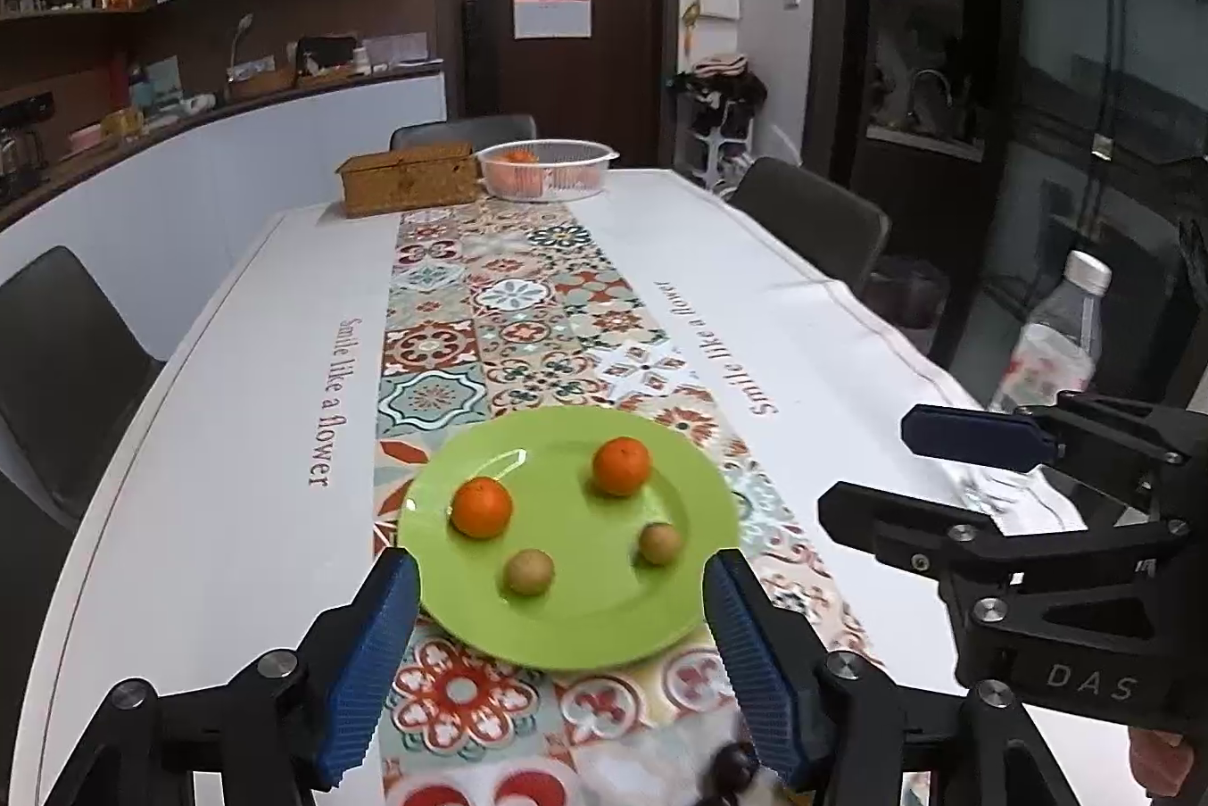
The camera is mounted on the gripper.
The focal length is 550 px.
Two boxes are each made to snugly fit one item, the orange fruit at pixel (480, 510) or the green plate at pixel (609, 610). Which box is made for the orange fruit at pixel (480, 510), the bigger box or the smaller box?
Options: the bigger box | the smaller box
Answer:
the smaller box
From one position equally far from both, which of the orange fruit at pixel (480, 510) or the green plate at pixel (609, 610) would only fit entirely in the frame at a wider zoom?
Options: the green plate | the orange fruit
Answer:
the green plate
